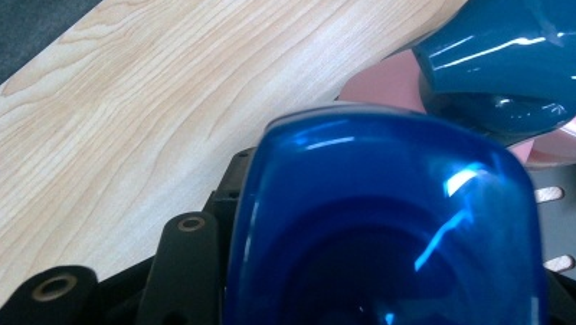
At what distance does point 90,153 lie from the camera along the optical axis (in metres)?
0.218

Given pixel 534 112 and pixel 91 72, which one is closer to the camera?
pixel 534 112

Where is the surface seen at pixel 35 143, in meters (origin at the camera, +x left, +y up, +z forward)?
(0.180, 0.014, 0.223)

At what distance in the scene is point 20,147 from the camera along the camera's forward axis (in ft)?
0.731

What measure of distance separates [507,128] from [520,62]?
0.042ft

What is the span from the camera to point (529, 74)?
0.199 ft

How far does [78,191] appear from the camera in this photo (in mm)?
213

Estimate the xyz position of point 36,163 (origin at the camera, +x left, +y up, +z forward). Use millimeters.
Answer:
(176, 0, 219)

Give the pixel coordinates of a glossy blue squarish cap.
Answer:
(389,233)

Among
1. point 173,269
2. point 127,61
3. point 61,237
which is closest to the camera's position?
point 173,269

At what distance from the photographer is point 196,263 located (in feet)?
0.208

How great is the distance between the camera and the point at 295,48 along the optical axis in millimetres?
224

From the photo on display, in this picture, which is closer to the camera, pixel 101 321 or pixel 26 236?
pixel 101 321

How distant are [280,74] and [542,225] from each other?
19.2 centimetres

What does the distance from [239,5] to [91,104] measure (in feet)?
0.429

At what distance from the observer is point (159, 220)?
205 mm

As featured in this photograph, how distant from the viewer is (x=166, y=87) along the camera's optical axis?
225mm

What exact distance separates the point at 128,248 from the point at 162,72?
0.124 metres
